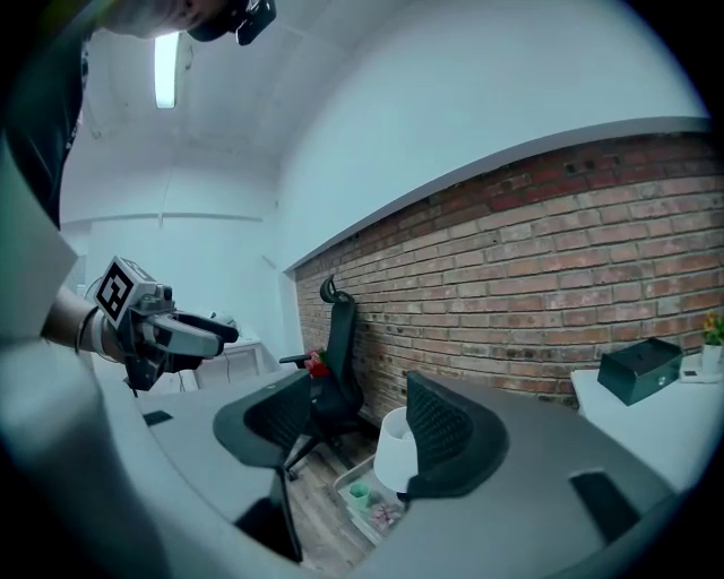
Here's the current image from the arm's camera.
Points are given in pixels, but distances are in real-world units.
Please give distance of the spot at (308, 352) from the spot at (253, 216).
Measured in 3D, the distance from the spot at (308, 352) to the spot at (253, 216) is 186.2 cm.

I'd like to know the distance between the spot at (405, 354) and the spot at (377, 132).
Taking depth into account, the spot at (405, 354) and the spot at (377, 132) are 118.1 cm apart.

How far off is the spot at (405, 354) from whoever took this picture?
The distance between the lens and the spot at (405, 354) is 84.4 cm.

